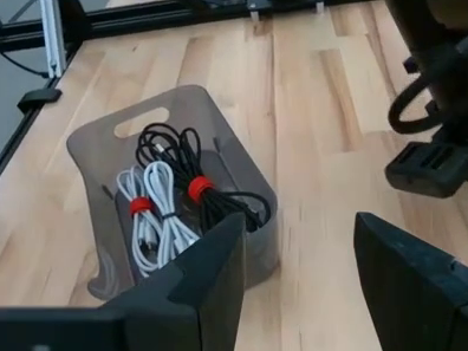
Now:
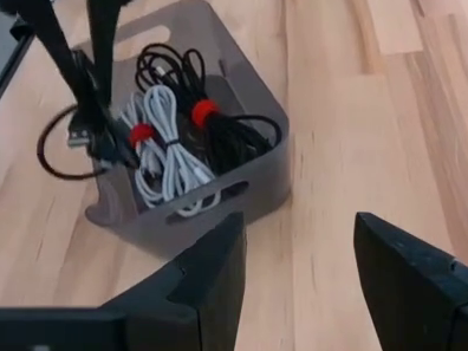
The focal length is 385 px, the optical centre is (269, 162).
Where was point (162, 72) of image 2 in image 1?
[161, 149]
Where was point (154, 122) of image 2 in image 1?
[152, 195]
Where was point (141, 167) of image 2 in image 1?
[138, 238]
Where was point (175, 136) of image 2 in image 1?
[171, 210]
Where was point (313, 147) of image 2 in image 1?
[300, 219]
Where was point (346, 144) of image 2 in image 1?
[331, 217]
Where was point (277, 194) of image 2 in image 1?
[267, 265]
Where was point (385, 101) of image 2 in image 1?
[366, 176]
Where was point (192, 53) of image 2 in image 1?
[188, 132]
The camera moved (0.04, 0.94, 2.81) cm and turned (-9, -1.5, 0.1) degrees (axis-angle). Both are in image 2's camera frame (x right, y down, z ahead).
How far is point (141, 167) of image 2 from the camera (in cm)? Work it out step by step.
In image 1: (138, 238)
Lens distortion: small
Without the rotation = (138, 238) rotated by (9, 1.5, -0.1) degrees = (152, 176)
Parallax in x = 152 - 141 = 11 px
Pixels from centre = 152 - 269 = -117 px
Depth = (focal length * move right - pixels from centre * move ahead) / parallax = (385 * 0.04 - (-117) * 2.81) / 11 = (15.4 - (-328.77)) / 11 = 344.17 / 11 = 31.3 cm
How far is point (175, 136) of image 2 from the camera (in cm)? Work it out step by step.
In image 1: (171, 210)
Lens distortion: small
Without the rotation = (171, 210) rotated by (9, 1.5, -0.1) degrees = (182, 149)
Parallax in y = 149 - 136 = 13 px
Pixels from centre = 149 - 162 = -13 px
Depth = (focal length * move down - pixels from centre * move ahead) / parallax = (385 * 0.94 - (-13) * 2.81) / 13 = (361.9 - (-36.53)) / 13 = 398.43 / 13 = 30.6 cm
